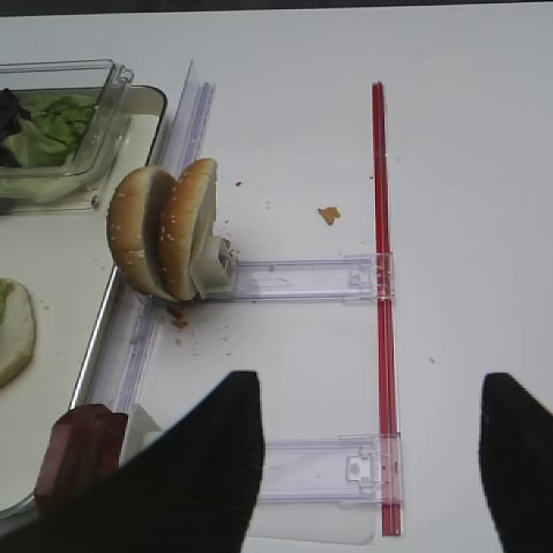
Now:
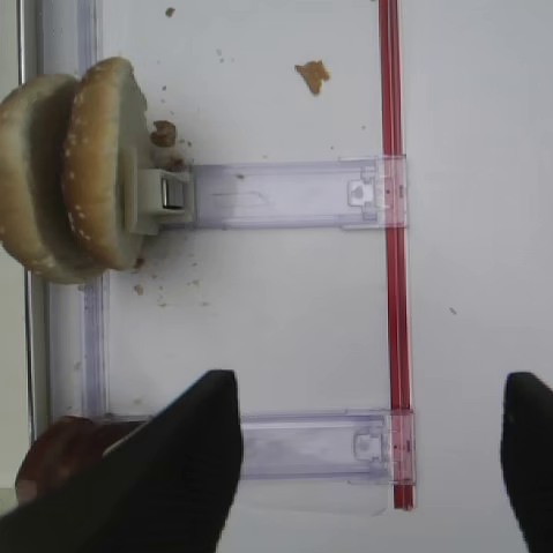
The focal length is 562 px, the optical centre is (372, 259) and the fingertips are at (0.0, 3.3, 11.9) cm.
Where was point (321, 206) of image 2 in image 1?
[329, 285]
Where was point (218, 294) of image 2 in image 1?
[242, 347]
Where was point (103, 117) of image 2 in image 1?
[195, 186]
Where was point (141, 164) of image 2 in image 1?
[209, 233]
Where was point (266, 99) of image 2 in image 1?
[295, 227]
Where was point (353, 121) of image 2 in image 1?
[355, 239]
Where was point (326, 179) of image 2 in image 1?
[333, 270]
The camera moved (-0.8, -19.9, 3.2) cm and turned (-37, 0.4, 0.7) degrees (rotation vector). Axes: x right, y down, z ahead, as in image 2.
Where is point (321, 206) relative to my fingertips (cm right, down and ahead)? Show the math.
In image 1: (329, 285)
Lens distortion: small
Without the rotation = (329, 285) rotated by (37, -0.4, -0.7) degrees = (313, -124)
Shift in y = -124 - 206 = -330 px
Pixels from centre = -124 - 259 = -383 px
Depth = (focal length × move down - pixels from centre × move ahead) / shift = (562 × (-19.9) - (-383) × 3.2) / (-330) = (-11183.8 - (-1225.6)) / (-330) = -9958.2 / (-330) = 30.2 cm
Right of the camera = (x - centre x) × depth / focal length = (321 - 372) × 30.2 / 562 = -2.7 cm
Down from the camera = (y - centre y) × depth / focal length = (206 - 259) × 30.2 / 562 = -2.8 cm
From the fingertips = (right, down, depth) - fingertips = (-2.7, -2.8, 30.2) - (0.0, 3.3, 11.9) = (-2.7, -6.1, 18.3) cm
Would the fingertips close on that exact spot? no
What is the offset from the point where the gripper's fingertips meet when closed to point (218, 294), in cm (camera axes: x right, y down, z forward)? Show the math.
In image 1: (242, 347)
Lens distortion: small
Without the rotation = (242, 347) rotated by (37, -0.4, -0.7) degrees = (221, -39)
Shift in y = -39 - 294 = -333 px
Pixels from centre = -39 - 259 = -298 px
Depth = (focal length × move down - pixels from centre × move ahead) / shift = (562 × (-19.9) - (-298) × 3.2) / (-333) = (-11183.8 - (-953.6)) / (-333) = -10230.2 / (-333) = 30.7 cm
Right of the camera = (x - centre x) × depth / focal length = (218 - 372) × 30.7 / 562 = -8.4 cm
Down from the camera = (y - centre y) × depth / focal length = (294 - 259) × 30.7 / 562 = 1.9 cm
From the fingertips = (right, down, depth) - fingertips = (-8.4, 1.9, 30.7) - (0.0, 3.3, 11.9) = (-8.4, -1.4, 18.8) cm
Would the fingertips close on that exact spot? no
